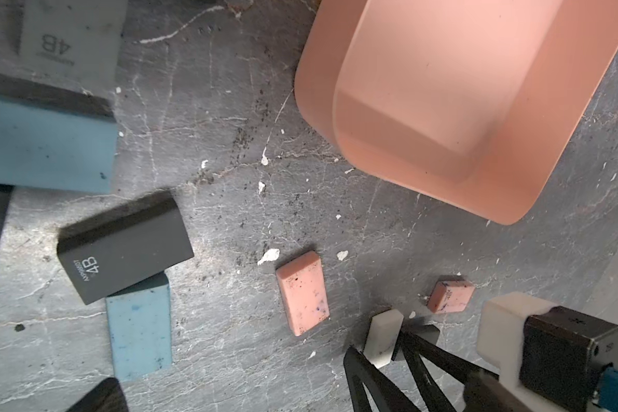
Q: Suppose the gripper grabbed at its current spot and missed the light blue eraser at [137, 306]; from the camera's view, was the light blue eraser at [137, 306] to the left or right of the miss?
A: left
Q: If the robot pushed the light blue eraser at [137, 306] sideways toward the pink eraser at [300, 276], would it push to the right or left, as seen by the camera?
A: right
